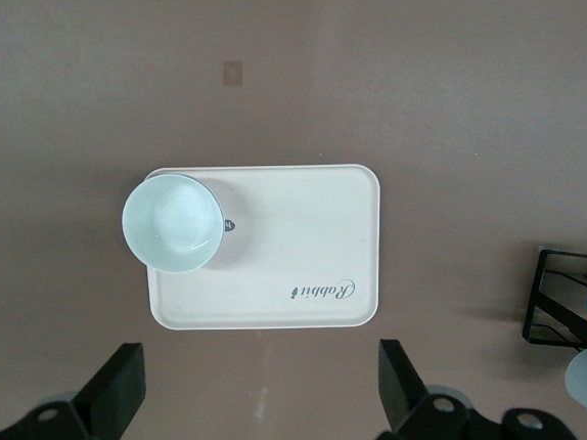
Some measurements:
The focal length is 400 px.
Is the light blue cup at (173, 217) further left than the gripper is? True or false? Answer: true
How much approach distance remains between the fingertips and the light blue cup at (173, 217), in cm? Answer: ~34.2cm
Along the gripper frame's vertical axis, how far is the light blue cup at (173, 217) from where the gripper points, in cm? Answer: up 0.9cm
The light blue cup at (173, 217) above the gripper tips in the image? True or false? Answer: true
